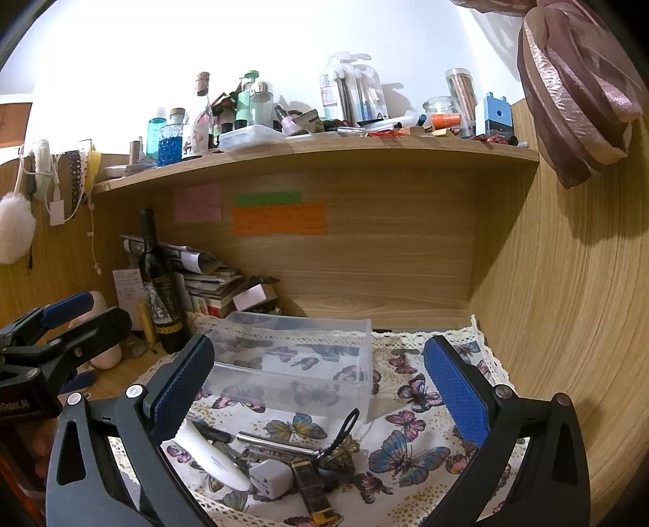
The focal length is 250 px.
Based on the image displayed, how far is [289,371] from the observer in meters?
0.392

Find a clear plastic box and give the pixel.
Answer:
(295,365)

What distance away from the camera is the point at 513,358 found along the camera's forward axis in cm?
26.5

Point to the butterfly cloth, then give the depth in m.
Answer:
[409, 450], 0.227 m

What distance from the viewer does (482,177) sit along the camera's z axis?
38.3cm

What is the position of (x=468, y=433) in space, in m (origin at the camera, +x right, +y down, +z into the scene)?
(0.051, 0.056, 0.060)

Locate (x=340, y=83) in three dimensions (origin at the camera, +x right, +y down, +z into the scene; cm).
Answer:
(4.0, -34.4, 37.0)

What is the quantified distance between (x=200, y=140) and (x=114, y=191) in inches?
9.19

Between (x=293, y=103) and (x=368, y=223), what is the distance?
306mm

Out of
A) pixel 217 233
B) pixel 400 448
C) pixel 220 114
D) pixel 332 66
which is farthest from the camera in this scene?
pixel 217 233

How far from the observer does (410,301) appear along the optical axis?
510 millimetres

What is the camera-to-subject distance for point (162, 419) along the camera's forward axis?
0.189ft

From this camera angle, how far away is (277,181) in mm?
489

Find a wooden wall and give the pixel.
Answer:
[568,324]

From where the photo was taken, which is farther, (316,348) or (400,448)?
(316,348)

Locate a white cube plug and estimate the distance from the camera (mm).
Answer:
(269, 476), 176 mm

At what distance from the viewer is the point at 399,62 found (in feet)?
1.240

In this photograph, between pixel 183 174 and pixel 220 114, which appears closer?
pixel 183 174

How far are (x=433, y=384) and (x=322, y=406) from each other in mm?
180

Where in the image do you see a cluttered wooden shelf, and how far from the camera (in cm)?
[325,149], 25.6 cm

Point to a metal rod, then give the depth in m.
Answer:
[280,441], 0.251 m

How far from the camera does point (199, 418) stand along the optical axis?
27.9 cm

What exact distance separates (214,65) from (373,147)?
54.4cm
